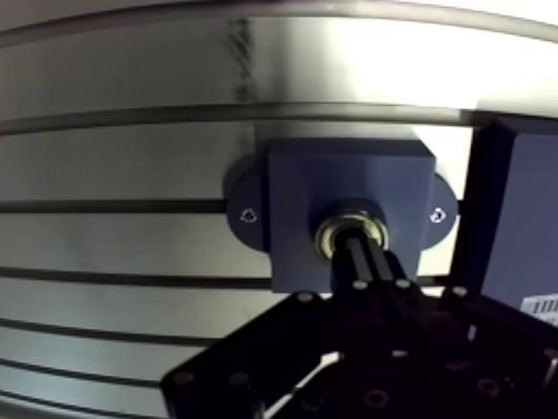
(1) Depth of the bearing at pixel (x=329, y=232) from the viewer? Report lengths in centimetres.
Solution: 18.9
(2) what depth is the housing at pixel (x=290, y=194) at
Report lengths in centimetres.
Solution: 19.0
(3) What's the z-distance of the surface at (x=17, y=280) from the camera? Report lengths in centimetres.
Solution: 25.1
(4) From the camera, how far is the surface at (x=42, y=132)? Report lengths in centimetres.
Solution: 20.3
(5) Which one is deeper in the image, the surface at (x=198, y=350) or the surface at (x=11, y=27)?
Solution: surface at (x=198, y=350)
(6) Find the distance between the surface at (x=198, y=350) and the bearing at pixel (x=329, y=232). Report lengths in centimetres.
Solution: 14.1
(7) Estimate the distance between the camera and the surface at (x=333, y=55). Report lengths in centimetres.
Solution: 18.4
